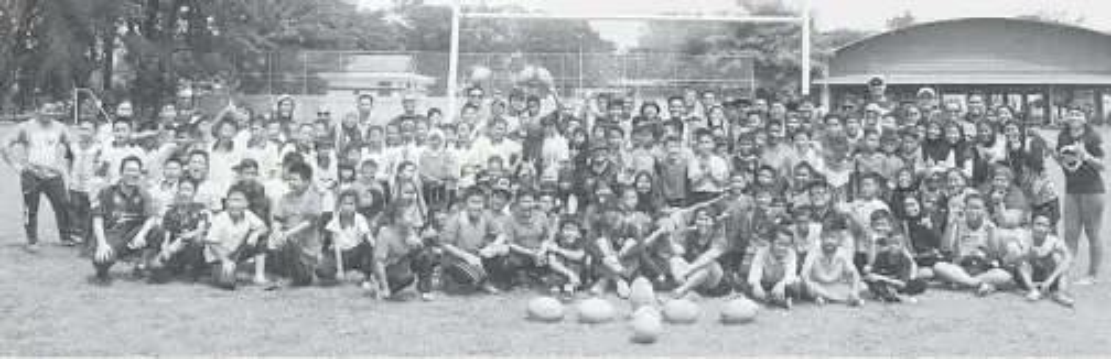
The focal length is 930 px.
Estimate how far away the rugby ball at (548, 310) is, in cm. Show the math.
Edges: (525, 309), (565, 309)
Actual size: about 22.9 cm
Size in the image = 565 - 525 = 40 px
Distance from the camera = focal length * actual size / size in the image = 930 * 22.9 / 40 = 532.4 cm
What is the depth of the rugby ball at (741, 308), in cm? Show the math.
Edges: (720, 310), (759, 310)
Actual size: about 21.6 cm
Size in the image = 759 - 720 = 39 px
Distance from the camera = focal length * actual size / size in the image = 930 * 21.6 / 39 = 515.1 cm
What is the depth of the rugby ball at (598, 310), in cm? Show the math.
Edges: (574, 311), (616, 309)
Actual size: about 23.1 cm
Size in the image = sqrt((616 - 574)^2 + (311 - 309)^2) = 42 px
Distance from the camera = focal length * actual size / size in the image = 930 * 23.1 / 42 = 511.5 cm
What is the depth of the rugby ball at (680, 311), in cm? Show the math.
Edges: (661, 310), (699, 310)
Actual size: about 21.6 cm
Size in the image = 699 - 661 = 38 px
Distance from the camera = focal length * actual size / size in the image = 930 * 21.6 / 38 = 528.6 cm
